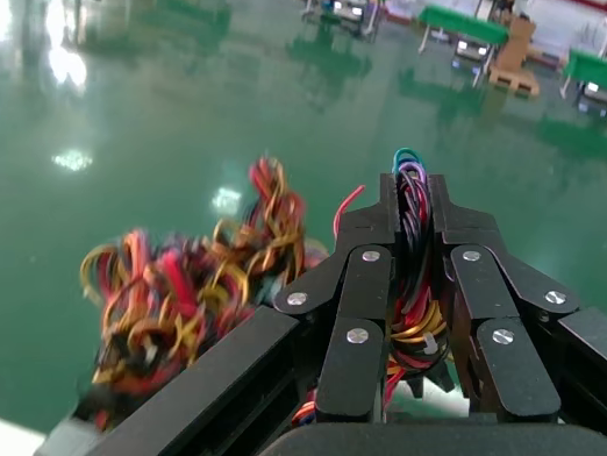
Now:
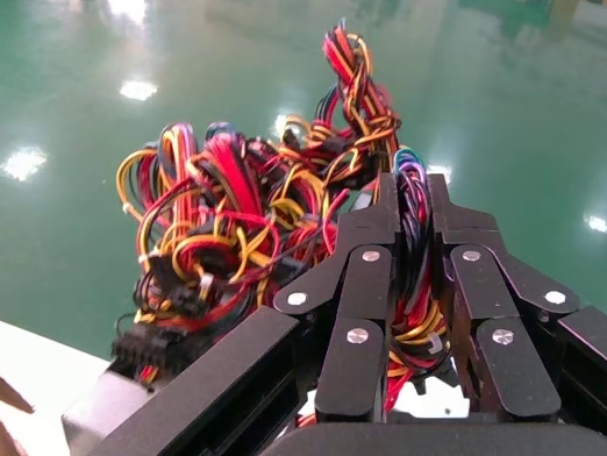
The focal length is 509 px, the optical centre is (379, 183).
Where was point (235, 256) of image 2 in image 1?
[173, 335]
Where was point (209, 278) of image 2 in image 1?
[154, 350]
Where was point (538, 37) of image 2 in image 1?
[471, 126]
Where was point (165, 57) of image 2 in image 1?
[109, 133]
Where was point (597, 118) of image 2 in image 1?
[520, 203]
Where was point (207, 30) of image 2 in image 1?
[153, 108]
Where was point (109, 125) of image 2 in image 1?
[45, 198]
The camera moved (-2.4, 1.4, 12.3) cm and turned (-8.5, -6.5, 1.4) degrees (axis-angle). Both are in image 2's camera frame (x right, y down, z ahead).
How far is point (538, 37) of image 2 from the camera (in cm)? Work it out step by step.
Match in image 1: (471, 126)
Lens distortion: small
With the camera's turn undone = (471, 126) rotated by (8.5, 6.5, -1.4) degrees = (533, 42)
Parallax in x = 533 - 538 = -5 px, too small to triangulate
Estimated depth: about 382.8 cm
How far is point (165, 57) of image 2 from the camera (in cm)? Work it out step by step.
Match in image 1: (109, 133)
Lens distortion: small
With the camera's turn undone = (109, 133) rotated by (8.5, 6.5, -1.4) degrees = (172, 65)
Parallax in y = 65 - 57 = 8 px, too small to triangulate
Estimated depth: about 257.5 cm
